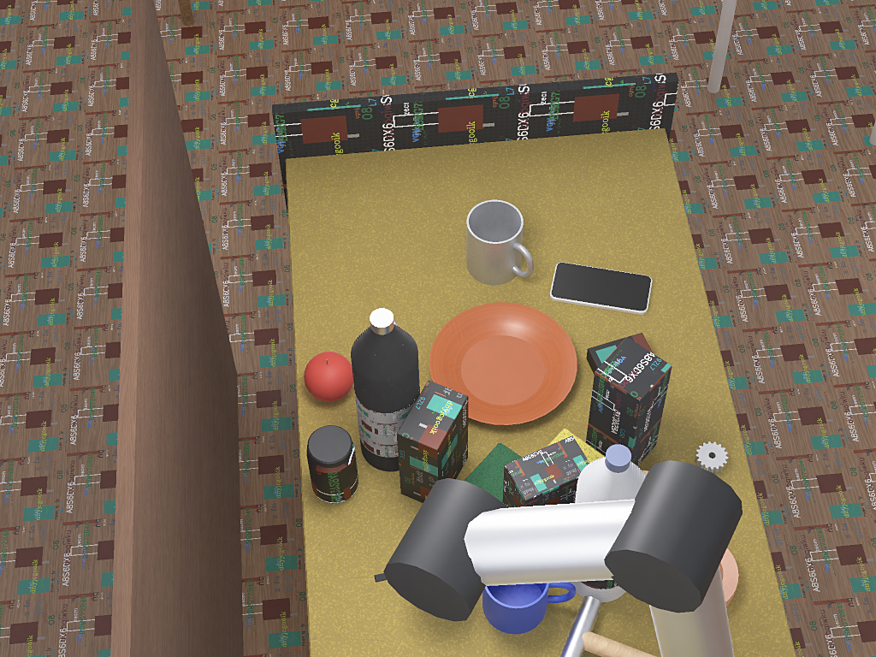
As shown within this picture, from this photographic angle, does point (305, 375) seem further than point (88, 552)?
No

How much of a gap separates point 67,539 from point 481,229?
104.4cm

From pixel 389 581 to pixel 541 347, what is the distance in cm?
78.2

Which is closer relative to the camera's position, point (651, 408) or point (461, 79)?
point (651, 408)

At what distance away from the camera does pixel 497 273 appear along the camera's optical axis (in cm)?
228.1

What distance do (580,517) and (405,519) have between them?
67.5cm

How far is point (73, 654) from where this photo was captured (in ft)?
8.714

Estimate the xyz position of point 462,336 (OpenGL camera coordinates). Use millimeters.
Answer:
(36, -12, -2237)

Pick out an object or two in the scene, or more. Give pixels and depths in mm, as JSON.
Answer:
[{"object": "phone", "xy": [600, 288], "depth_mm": 2289}, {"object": "box", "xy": [628, 400], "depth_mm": 1960}]

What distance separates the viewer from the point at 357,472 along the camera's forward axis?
2.074m

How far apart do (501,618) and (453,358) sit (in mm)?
435

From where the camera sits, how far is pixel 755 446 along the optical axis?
288.0cm

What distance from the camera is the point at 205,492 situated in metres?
2.305

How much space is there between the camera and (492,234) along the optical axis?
233.5 cm

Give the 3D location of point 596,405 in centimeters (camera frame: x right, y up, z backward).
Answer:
(21.4, -10.4, -202.5)

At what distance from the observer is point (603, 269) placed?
231.0 cm

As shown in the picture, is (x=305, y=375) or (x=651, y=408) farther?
(x=305, y=375)

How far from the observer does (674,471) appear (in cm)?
141.2
